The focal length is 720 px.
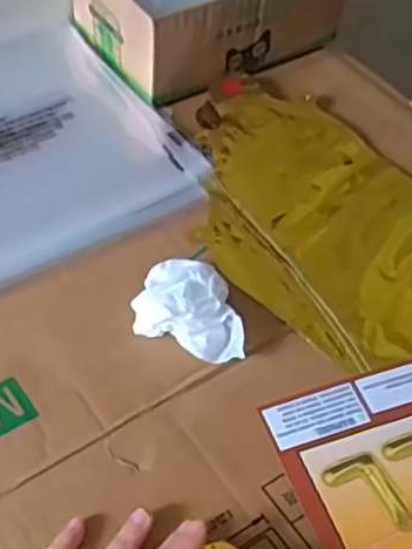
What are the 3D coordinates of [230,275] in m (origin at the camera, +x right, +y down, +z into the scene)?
(0.016, 0.002, 0.497)

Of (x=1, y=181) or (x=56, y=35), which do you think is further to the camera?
(x=56, y=35)

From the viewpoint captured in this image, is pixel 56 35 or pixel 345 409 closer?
pixel 345 409

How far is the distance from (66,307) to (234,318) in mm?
109

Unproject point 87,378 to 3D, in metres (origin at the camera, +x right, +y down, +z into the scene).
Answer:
(-0.072, 0.063, 0.432)

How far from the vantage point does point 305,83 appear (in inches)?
24.90

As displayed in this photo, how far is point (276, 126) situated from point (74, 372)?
25.8 cm

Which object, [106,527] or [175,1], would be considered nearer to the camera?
[106,527]

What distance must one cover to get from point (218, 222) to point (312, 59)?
21.4 centimetres

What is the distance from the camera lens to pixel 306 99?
607 mm

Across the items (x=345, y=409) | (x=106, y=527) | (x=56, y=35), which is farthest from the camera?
(x=56, y=35)

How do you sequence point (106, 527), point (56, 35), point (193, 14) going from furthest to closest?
point (56, 35) → point (193, 14) → point (106, 527)

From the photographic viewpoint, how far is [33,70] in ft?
2.045

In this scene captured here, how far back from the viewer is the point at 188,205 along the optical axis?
1.748ft

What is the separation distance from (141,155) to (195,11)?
0.105 m

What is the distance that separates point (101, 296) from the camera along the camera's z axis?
47.5 cm

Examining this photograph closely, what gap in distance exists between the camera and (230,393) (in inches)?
17.18

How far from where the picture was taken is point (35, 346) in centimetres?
44.5

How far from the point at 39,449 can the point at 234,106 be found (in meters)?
0.319

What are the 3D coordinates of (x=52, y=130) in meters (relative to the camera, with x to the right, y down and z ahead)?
(-0.118, -0.107, 0.572)

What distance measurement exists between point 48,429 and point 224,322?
12.6 centimetres

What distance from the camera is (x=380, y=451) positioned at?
16.39 inches

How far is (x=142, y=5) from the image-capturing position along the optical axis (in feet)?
1.854
